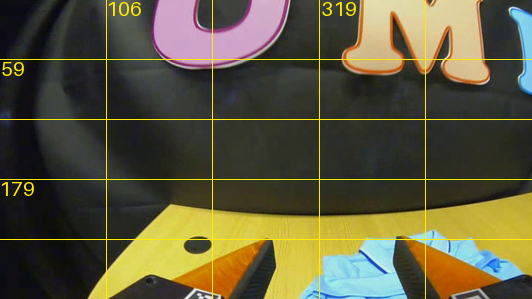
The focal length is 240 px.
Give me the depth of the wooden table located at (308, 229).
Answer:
approximately 0.410 meters
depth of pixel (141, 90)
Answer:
approximately 0.394 meters
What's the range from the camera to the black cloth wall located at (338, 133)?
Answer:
approximately 0.375 meters
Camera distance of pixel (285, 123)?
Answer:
approximately 0.382 meters
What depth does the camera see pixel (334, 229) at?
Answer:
approximately 0.401 meters
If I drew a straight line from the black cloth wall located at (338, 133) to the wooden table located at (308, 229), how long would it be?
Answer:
approximately 0.207 meters
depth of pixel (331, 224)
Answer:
approximately 0.416 meters
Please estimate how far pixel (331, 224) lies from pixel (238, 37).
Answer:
approximately 0.409 meters
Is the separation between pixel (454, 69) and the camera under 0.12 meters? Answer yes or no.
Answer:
no
